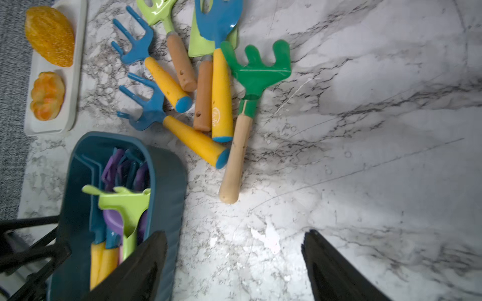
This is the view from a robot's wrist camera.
**Swinging the camera to the right, is the blue rake at x=148, y=109 lost from view earlier or later than the middle of the current shot?**
Earlier

**If the gripper shifted slightly left, as seen from its camera, would its distance to the blue rake at x=148, y=109 become smaller or larger?**
Smaller

